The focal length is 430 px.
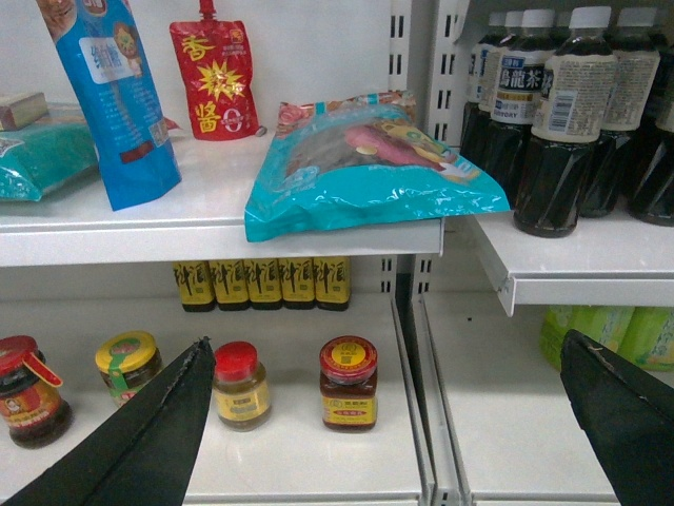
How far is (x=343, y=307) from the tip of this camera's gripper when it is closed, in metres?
0.66

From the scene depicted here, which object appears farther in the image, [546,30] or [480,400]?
[480,400]

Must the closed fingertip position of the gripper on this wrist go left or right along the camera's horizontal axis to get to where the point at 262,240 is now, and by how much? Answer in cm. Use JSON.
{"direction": "left", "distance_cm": 7.4}

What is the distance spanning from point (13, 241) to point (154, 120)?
0.540ft

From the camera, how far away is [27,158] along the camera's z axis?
369 mm

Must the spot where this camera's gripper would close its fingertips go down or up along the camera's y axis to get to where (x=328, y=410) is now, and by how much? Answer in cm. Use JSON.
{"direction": "down", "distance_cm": 15.9}

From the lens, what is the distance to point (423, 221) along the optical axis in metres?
0.34

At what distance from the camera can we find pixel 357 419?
0.52 m

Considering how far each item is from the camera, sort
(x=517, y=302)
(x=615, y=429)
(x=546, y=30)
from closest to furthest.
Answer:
(x=615, y=429) < (x=517, y=302) < (x=546, y=30)

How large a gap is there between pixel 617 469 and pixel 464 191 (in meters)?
0.26

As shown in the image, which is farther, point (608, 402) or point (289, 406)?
point (289, 406)

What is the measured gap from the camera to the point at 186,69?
558 mm

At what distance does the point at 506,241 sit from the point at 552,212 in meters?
0.05

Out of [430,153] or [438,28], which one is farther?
[438,28]

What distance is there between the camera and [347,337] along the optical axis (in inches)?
21.07

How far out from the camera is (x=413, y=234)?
13.55 inches

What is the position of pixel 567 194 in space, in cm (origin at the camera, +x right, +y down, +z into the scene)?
(21.9, -6.7, 41.9)

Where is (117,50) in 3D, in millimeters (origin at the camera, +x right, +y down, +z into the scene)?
(-202, -187, 371)

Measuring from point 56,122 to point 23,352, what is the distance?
0.26 metres

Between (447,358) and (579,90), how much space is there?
422mm

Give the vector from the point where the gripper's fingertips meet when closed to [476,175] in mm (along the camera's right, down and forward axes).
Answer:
(100, -95, 256)

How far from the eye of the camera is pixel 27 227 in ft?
1.15

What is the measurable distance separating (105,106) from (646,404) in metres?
0.40

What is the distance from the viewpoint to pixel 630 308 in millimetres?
521

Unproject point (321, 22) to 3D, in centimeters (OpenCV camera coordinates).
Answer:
(-3.5, -33.5, 58.8)

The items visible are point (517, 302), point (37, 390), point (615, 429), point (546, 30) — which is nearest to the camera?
point (615, 429)

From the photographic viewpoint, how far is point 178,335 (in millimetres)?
705
